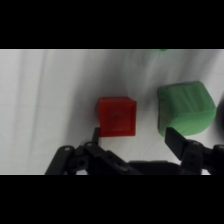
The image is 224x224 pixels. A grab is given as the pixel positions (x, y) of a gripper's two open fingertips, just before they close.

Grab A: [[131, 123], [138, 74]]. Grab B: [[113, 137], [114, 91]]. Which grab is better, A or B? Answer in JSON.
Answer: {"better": "B", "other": "finger_hits_object"}

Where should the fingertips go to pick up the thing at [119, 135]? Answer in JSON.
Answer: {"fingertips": [[92, 116], [137, 114]]}

